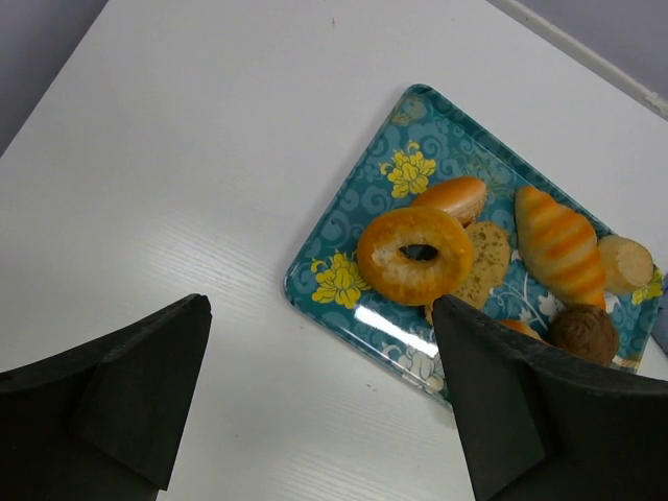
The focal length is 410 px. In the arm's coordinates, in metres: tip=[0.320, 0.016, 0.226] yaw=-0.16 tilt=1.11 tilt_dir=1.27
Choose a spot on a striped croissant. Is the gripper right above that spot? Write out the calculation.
Striped croissant: pixel (559, 253)
Going straight down, the gripper lands at: (263, 323)
Offset right in the picture ≈ 0.278 m
Offset up in the picture ≈ 0.067 m
Picture right, in the arm's axes = (cos(yaw), sin(yaw)) = (cos(-0.16), sin(-0.16)) = (0.987, -0.159)
Picture up, in the arm's axes = (-sin(yaw), cos(yaw)) = (0.159, 0.987)
Move = offset right * picture right + offset up * picture up = 0.278 * (0.987, -0.159) + 0.067 * (0.159, 0.987) = (0.285, 0.022) m
Target = tip + move = (0.320, 0.016) + (0.285, 0.022) = (0.605, 0.038) m
Distance to move = sqrt(0.285^2 + 0.022^2) = 0.286 m
Lined up (within 0.02 m)? 0.286 >= 0.02, so no
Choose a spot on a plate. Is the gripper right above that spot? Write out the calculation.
Plate: pixel (428, 143)
Going straight down, the gripper lands at: (263, 323)
Offset right in the picture ≈ 0.161 m
Offset up in the picture ≈ 0.183 m
Picture right, in the arm's axes = (cos(yaw), sin(yaw)) = (cos(-0.16), sin(-0.16)) = (0.987, -0.159)
Picture up, in the arm's axes = (-sin(yaw), cos(yaw)) = (0.159, 0.987)
Move = offset right * picture right + offset up * picture up = 0.161 * (0.987, -0.159) + 0.183 * (0.159, 0.987) = (0.188, 0.155) m
Target = tip + move = (0.320, 0.016) + (0.188, 0.155) = (0.508, 0.171) m
Distance to move = sqrt(0.188^2 + 0.155^2) = 0.244 m
Lined up (within 0.02 m)? 0.244 >= 0.02, so no
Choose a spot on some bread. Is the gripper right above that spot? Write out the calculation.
Bread: pixel (627, 260)
Going straight down, the gripper lands at: (263, 323)
Offset right in the picture ≈ 0.368 m
Offset up in the picture ≈ 0.065 m
Picture right, in the arm's axes = (cos(yaw), sin(yaw)) = (cos(-0.16), sin(-0.16)) = (0.987, -0.159)
Picture up, in the arm's axes = (-sin(yaw), cos(yaw)) = (0.159, 0.987)
Move = offset right * picture right + offset up * picture up = 0.368 * (0.987, -0.159) + 0.065 * (0.159, 0.987) = (0.374, 0.006) m
Target = tip + move = (0.320, 0.016) + (0.374, 0.006) = (0.694, 0.022) m
Distance to move = sqrt(0.374^2 + 0.006^2) = 0.374 m
Lined up (within 0.02 m)? 0.374 >= 0.02, so no
